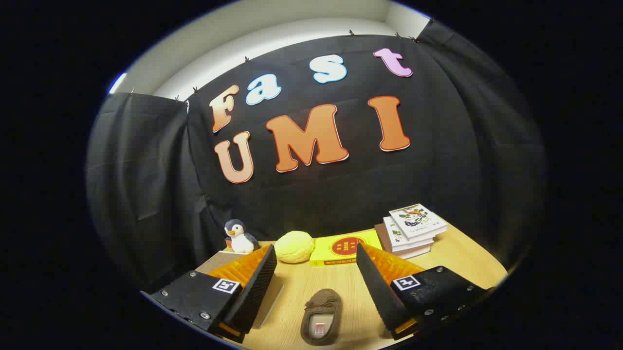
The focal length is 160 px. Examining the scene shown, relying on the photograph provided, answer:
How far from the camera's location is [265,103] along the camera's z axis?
2.478ft

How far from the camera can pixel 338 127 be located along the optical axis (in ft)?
2.277

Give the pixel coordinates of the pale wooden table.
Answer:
(462, 257)

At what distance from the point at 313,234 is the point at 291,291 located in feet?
1.474

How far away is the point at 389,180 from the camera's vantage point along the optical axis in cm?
70.0

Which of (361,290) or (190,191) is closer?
(361,290)

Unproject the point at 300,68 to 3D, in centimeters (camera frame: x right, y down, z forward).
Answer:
(-9.3, -73.6, 68.0)

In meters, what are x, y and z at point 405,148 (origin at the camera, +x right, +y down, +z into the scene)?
(0.424, -0.183, 0.661)

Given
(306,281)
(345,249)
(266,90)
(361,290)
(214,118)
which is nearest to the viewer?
(361,290)

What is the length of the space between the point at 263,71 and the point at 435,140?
1.100 metres

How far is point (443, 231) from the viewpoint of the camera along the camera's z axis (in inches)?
14.93

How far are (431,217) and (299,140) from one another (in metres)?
0.681

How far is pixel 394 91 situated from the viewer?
61.5 centimetres

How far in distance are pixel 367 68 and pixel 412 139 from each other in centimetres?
50.2

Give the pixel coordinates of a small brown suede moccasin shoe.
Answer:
(321,316)

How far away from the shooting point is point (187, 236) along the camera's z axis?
2.531 ft

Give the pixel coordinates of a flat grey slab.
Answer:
[269,301]

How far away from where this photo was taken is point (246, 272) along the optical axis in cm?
8.9

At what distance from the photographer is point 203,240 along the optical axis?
0.833m

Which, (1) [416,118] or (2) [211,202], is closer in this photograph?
(1) [416,118]
